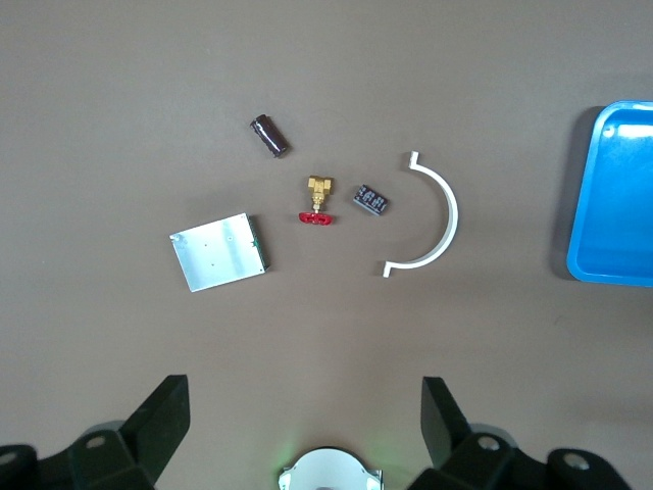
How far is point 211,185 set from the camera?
63.8 cm

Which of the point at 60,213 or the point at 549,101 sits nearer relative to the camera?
the point at 549,101

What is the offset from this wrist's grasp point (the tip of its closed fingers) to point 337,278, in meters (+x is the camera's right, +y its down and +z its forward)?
(0.023, -0.014, 0.494)

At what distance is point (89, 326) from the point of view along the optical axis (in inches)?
27.78

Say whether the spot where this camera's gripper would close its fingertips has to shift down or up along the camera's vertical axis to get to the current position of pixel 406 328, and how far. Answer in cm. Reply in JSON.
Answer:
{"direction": "down", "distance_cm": 7.1}

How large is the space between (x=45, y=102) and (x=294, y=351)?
0.573 meters

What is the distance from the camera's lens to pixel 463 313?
657mm

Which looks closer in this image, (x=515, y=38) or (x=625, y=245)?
(x=515, y=38)

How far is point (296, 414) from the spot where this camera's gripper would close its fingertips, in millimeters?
606

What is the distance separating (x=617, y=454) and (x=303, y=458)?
1.832ft

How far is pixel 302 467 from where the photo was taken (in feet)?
2.352

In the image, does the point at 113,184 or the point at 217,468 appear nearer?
the point at 113,184

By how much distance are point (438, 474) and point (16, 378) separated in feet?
2.998

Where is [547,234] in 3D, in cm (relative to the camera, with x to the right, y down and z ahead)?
(34.3, -2.4, 62.0)

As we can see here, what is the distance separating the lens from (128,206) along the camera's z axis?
654mm

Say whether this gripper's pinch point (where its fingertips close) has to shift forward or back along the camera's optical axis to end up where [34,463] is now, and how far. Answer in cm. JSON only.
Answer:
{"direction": "back", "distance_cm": 6.4}

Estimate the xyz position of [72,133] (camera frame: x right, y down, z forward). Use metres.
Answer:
(-0.415, -0.187, 0.633)

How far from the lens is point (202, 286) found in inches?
25.11

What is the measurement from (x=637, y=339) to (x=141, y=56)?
91.3 centimetres

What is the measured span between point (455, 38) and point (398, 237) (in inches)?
11.93

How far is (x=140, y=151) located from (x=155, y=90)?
99mm

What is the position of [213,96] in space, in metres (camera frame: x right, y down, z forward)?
(-0.179, -0.236, 0.608)

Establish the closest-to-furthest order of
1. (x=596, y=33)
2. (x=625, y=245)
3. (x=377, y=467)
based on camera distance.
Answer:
(x=596, y=33), (x=625, y=245), (x=377, y=467)

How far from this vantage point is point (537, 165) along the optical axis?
0.599 metres

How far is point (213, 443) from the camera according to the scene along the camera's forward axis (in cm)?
74.2

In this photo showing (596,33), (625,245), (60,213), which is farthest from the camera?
(60,213)

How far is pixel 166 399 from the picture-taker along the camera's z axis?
0.130 metres
